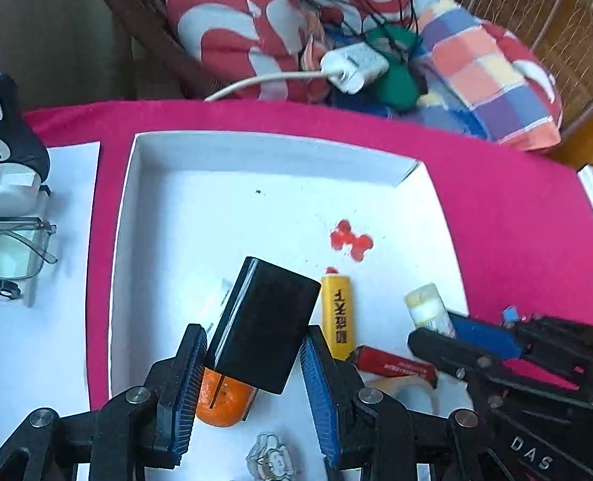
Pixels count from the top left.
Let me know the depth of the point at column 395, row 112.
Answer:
43.8 cm.
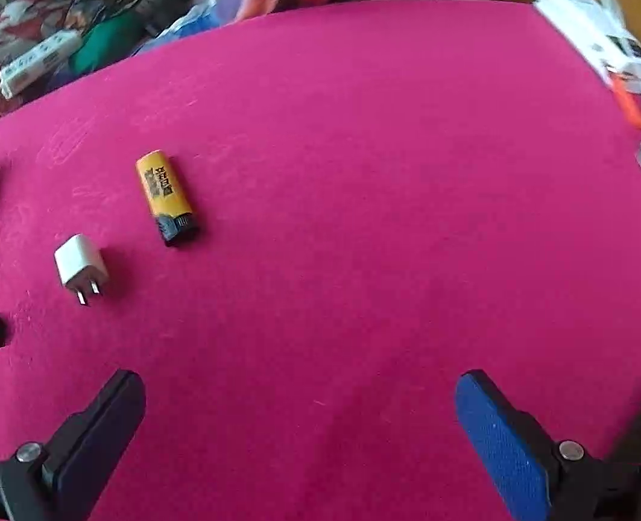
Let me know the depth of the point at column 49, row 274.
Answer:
21.3 cm.
